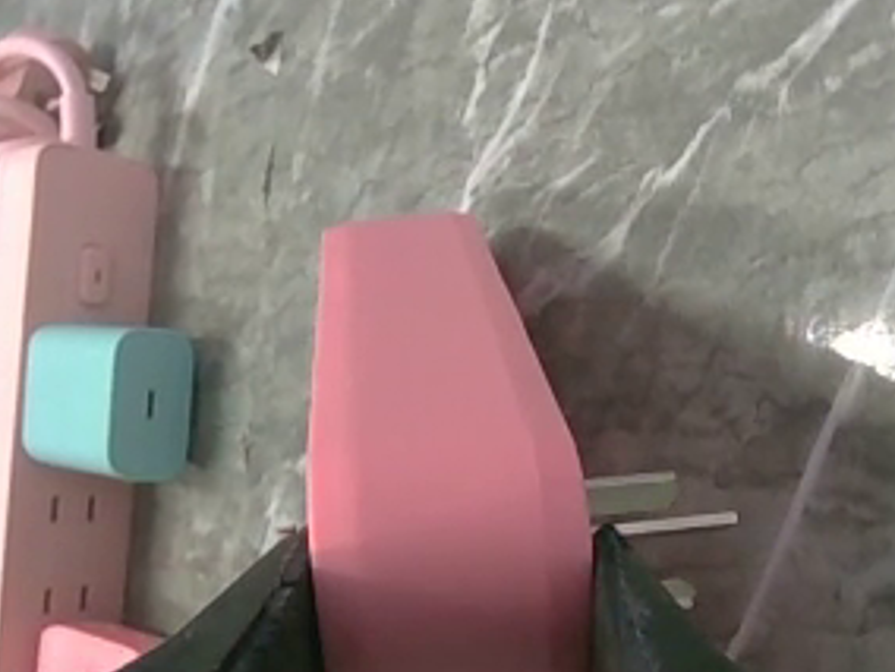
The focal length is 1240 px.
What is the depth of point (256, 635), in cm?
11.1
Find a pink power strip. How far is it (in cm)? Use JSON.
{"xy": [74, 209], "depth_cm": 36.9}
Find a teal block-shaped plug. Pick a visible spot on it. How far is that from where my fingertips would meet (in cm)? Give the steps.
Where the fingertips would meet: pixel (455, 570), depth ≈ 14.9 cm
Teal block-shaped plug: pixel (108, 405), depth ≈ 33.5 cm
Forward = object depth - fingertip depth = 33.5 - 14.9 = 18.6 cm
Right of the fingertips ≈ -10.0 cm
Down from the fingertips ≈ -2.1 cm
Distance = sqrt(forward^2 + right^2 + down^2) = sqrt(18.6^2 + (-10.0)^2 + (-2.1)^2) = 21.2 cm
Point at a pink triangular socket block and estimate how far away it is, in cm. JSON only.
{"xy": [445, 468], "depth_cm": 14.2}
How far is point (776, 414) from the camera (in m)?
0.196
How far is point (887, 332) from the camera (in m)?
0.181
